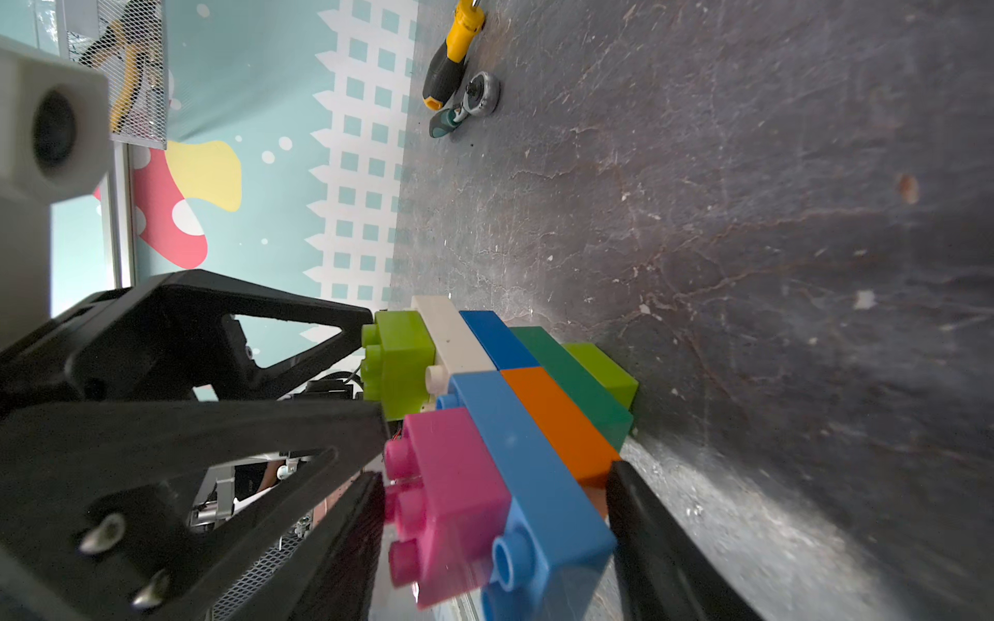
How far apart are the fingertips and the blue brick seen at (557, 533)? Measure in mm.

About 24 mm

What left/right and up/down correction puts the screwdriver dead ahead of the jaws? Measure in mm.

Left 45 mm, up 124 mm

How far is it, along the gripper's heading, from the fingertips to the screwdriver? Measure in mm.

About 344 mm

